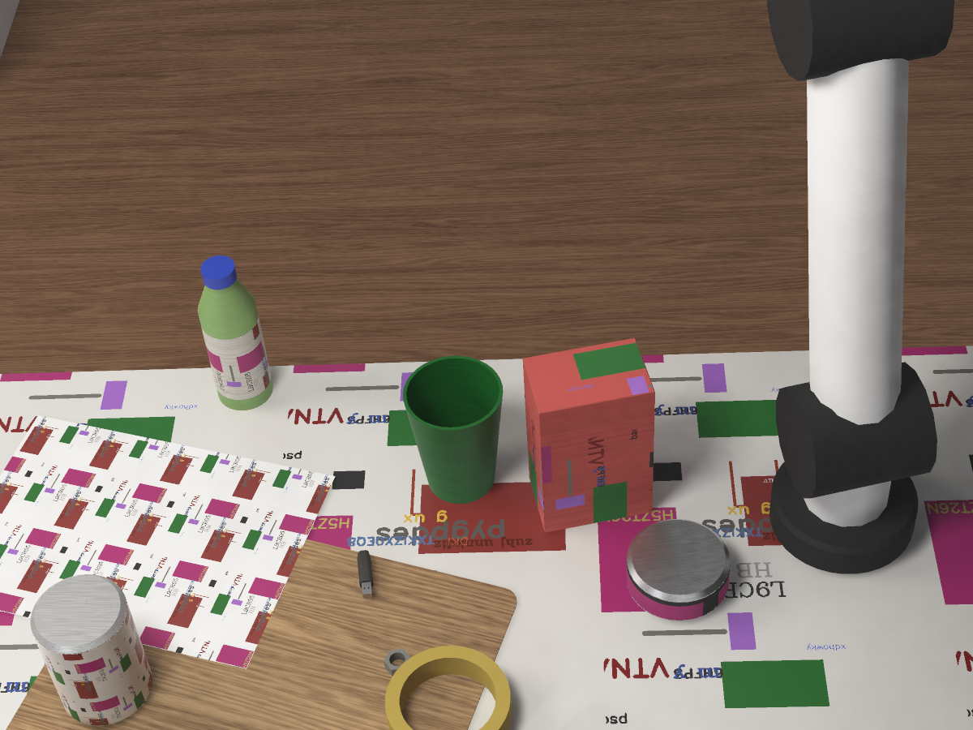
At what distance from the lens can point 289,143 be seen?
2874 millimetres

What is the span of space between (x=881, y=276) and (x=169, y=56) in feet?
6.606

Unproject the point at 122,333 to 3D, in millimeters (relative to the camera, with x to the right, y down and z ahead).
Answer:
(-542, -46, 2589)

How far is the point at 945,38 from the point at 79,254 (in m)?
1.792

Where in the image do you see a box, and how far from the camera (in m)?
(589, 434), 1.419 m

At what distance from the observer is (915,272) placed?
8.488 feet

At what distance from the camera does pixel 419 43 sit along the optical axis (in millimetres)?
3043

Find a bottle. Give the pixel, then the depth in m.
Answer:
[233, 337], 1.548 m

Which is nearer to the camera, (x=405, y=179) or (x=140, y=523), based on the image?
(x=140, y=523)

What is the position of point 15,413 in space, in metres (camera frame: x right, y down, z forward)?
(-0.442, 0.045, 1.632)

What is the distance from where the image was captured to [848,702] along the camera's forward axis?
53.97 inches

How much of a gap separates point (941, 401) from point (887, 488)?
0.182 metres

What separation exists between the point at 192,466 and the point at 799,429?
549mm

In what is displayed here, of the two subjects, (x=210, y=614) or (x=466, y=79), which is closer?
(x=210, y=614)

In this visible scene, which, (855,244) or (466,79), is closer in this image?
(855,244)

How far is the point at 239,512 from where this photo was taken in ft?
5.029

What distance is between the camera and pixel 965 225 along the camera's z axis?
2.651 metres

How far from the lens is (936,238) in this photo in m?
2.636

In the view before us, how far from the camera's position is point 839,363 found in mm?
1339
